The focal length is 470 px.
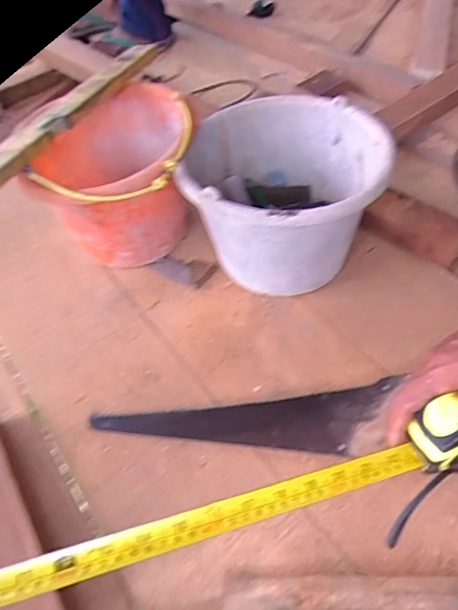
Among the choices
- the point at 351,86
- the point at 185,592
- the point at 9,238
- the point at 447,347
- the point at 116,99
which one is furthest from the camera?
the point at 351,86

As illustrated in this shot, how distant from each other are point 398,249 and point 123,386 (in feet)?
1.51

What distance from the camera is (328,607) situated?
430mm

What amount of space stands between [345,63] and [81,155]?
1.993 feet

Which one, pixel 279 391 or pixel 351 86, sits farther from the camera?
pixel 351 86

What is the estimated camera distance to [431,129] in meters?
0.93

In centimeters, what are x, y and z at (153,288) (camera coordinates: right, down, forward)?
(-11.2, -2.5, 70.2)

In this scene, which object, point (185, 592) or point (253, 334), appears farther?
point (253, 334)

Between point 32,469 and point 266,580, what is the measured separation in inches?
11.21

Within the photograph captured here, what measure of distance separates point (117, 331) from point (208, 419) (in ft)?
0.63

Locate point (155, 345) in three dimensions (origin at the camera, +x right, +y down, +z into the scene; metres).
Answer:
(-0.100, 0.056, 0.644)

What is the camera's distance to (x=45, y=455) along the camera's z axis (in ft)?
1.82

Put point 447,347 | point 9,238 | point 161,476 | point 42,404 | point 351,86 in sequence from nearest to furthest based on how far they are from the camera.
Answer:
point 447,347 < point 161,476 < point 42,404 < point 9,238 < point 351,86

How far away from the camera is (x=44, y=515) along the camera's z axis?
0.49 metres

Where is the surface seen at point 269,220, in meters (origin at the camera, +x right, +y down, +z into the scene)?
(0.045, -0.094, 0.525)

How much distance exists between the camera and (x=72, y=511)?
0.51 meters

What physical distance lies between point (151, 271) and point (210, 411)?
0.826 ft

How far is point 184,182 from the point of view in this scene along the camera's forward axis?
0.56m

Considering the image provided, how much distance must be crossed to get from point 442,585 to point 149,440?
0.33 metres

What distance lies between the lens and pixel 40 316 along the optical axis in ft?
2.27

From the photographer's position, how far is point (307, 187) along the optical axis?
2.431 ft

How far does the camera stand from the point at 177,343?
648mm

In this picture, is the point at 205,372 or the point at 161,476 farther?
the point at 205,372
